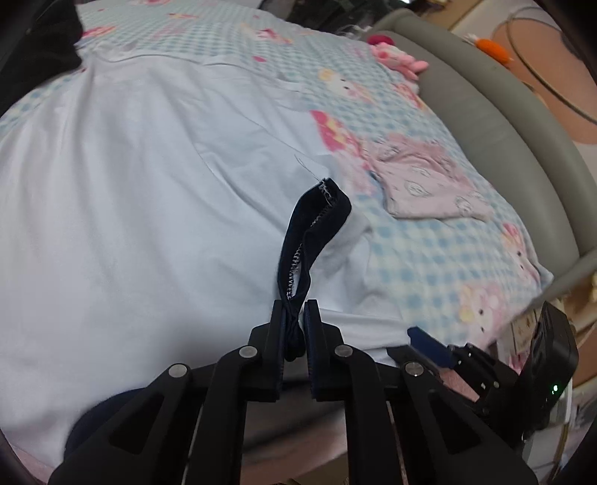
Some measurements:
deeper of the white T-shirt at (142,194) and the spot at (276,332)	The white T-shirt at (142,194)
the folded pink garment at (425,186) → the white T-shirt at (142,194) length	14.2 inches
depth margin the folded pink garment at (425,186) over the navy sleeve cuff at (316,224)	6.5 inches
